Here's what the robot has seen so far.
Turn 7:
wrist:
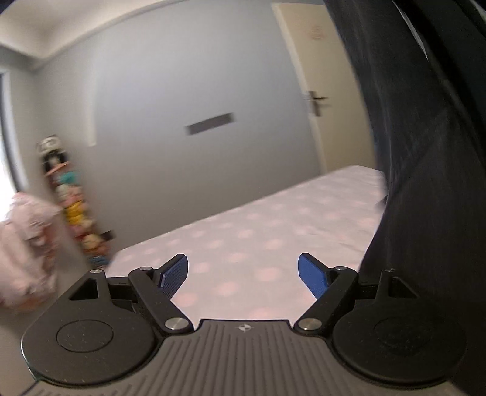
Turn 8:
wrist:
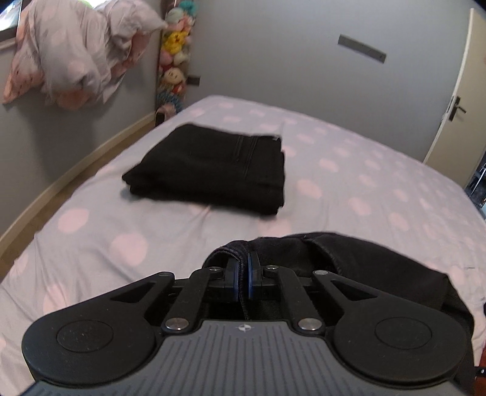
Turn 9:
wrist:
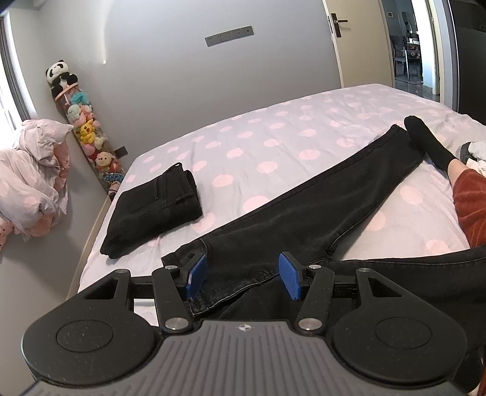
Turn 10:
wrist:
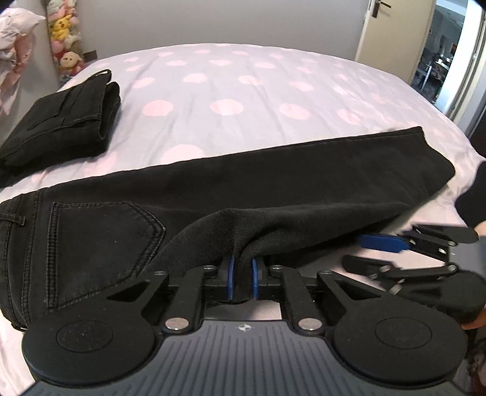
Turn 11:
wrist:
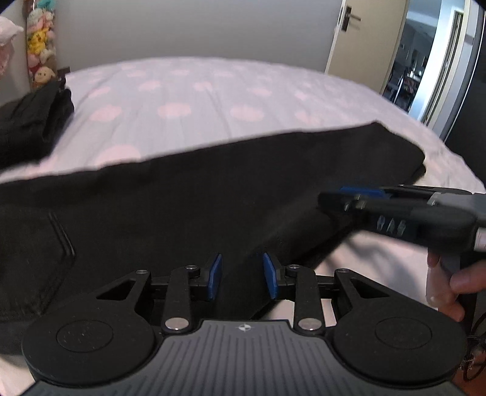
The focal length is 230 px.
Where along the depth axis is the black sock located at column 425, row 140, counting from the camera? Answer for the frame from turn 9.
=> approx. 1.5 feet
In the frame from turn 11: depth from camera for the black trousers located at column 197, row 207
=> approx. 0.7 feet
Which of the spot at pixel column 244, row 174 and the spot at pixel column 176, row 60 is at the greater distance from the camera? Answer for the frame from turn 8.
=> the spot at pixel column 176, row 60
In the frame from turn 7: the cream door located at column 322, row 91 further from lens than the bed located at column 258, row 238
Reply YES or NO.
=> YES
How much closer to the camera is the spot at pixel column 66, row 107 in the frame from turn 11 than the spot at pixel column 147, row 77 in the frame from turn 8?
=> 3.7 feet
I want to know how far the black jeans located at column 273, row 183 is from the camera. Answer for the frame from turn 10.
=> approx. 1.0 feet
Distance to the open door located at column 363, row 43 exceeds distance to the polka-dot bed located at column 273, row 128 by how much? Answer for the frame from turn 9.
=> approx. 2.1 feet
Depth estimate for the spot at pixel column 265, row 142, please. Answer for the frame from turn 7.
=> approx. 6.4 feet
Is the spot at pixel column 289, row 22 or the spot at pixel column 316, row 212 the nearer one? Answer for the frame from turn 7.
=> the spot at pixel column 316, row 212
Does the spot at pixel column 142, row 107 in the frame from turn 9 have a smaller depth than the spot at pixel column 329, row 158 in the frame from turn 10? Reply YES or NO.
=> NO
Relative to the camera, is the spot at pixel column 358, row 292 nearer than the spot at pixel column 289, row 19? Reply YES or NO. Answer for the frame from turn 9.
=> YES
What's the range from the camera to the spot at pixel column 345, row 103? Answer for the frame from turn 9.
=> approx. 3.2 feet
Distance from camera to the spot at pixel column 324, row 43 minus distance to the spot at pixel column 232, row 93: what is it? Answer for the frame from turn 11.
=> approx. 3.1 feet
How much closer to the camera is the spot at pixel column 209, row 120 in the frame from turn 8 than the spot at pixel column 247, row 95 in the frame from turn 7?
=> 3.5 feet
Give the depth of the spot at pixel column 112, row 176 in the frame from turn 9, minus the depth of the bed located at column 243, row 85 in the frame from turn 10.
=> 4.1 feet
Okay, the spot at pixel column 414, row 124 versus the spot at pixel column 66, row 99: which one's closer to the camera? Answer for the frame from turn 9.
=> the spot at pixel column 414, row 124
